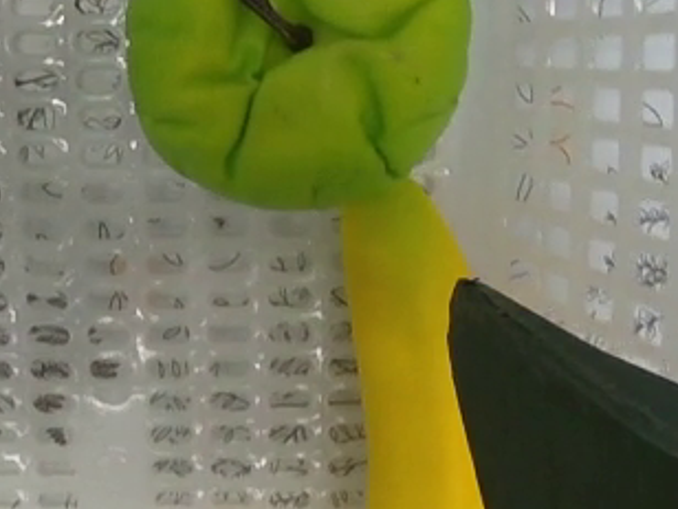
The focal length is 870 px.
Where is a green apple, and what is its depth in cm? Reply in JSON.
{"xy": [302, 12], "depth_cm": 15.0}
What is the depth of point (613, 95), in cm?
17.2
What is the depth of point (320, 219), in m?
0.222
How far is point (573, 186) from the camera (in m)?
0.188
